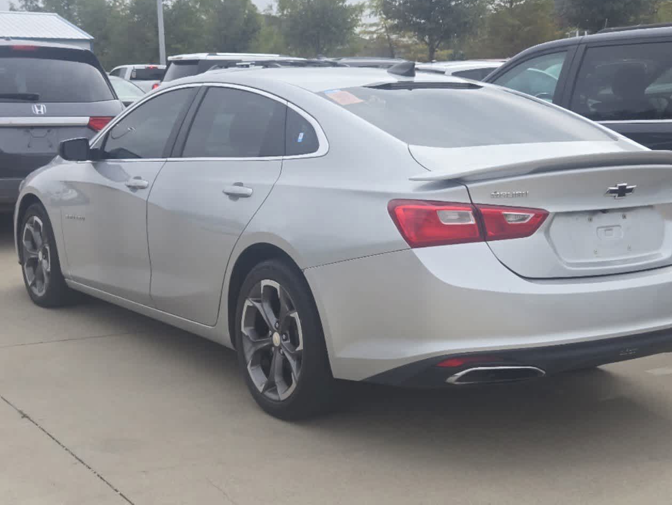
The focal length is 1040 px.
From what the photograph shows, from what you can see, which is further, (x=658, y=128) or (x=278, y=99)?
(x=658, y=128)

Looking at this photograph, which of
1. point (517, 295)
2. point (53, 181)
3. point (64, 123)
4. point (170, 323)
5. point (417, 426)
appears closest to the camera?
point (517, 295)

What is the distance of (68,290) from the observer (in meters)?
6.80

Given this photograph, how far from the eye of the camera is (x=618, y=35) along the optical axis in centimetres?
676

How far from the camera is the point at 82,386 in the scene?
5.20m

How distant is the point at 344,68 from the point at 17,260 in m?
4.17

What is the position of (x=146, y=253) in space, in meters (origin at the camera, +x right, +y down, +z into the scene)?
(-1.00, 0.00, 5.53)

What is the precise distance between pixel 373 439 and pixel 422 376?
0.61 metres

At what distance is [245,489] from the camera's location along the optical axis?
3.88 metres

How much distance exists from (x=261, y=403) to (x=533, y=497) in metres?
1.42

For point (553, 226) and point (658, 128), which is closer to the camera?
point (553, 226)

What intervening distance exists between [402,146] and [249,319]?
3.63ft

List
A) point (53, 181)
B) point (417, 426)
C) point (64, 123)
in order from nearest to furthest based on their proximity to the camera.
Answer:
point (417, 426)
point (53, 181)
point (64, 123)

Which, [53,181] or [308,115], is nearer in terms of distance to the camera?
[308,115]

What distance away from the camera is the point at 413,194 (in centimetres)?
393

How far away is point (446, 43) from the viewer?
46574 millimetres

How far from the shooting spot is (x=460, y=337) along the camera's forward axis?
3833 millimetres

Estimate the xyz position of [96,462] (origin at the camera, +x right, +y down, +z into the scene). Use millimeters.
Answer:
(-947, 829, 4156)

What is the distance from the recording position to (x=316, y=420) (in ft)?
15.1

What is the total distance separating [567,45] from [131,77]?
21.2 m

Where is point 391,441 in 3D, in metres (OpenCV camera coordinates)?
(0.24, 0.80, 4.40)

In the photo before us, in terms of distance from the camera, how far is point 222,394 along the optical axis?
5.09 m

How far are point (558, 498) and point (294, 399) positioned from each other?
1240 mm
